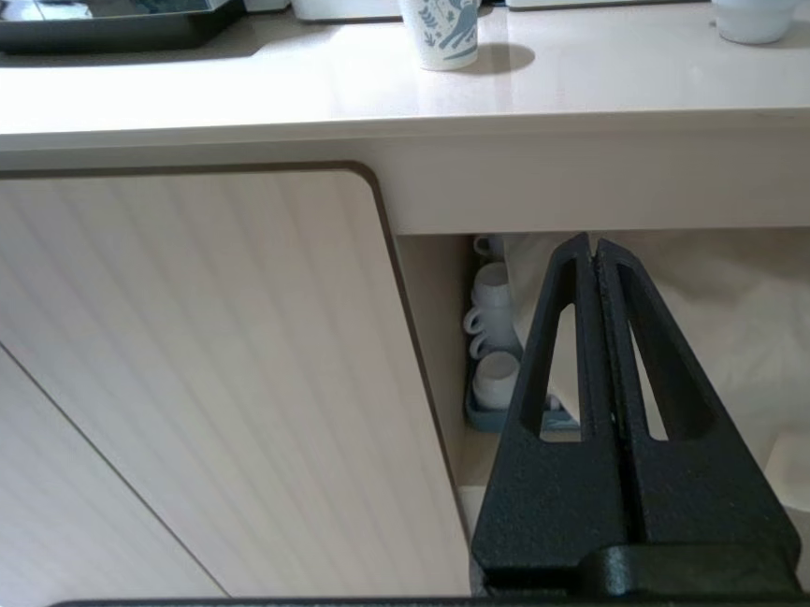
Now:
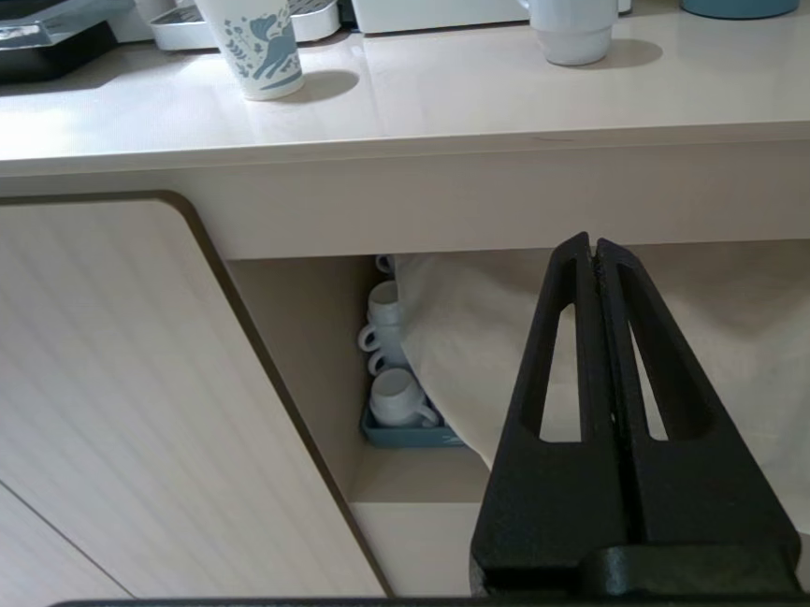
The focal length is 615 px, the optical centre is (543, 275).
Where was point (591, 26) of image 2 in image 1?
[779, 5]
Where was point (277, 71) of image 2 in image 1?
[462, 41]
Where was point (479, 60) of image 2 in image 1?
[649, 37]
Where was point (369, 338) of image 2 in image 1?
[475, 320]
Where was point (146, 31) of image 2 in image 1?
[279, 0]
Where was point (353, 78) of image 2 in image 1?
[526, 51]
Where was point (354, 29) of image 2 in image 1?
[499, 3]
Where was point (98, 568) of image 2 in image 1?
[185, 551]
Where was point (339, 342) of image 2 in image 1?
[452, 324]
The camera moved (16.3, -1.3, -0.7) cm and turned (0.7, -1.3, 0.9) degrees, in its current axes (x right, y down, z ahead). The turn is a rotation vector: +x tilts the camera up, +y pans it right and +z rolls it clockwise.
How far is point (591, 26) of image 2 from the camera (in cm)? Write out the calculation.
Same point in image 1: (779, 5)
Lens distortion: small
Without the rotation = (779, 5) rotated by (-0.7, 1.3, -0.9) degrees = (790, 8)
Disparity in x = 790 - 591 = 199 px
Pixels from centre = 790 - 543 = 247 px
Depth = (focal length * move right - pixels from centre * move ahead) / disparity = (615 * 16.3 - 247 * (-0.7)) / 199 = (10024.5 - (-172.9)) / 199 = 10197.4 / 199 = 51.2 cm
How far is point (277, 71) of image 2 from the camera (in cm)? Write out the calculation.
Same point in image 1: (462, 41)
Lens distortion: small
Without the rotation = (462, 41) rotated by (-0.7, 1.3, -0.9) degrees = (473, 51)
Disparity in x = 473 - 277 = 196 px
Pixels from centre = 473 - 543 = -70 px
Depth = (focal length * move right - pixels from centre * move ahead) / disparity = (615 * 16.3 - (-70) * (-0.7)) / 196 = (10024.5 - 49) / 196 = 9975.5 / 196 = 50.9 cm
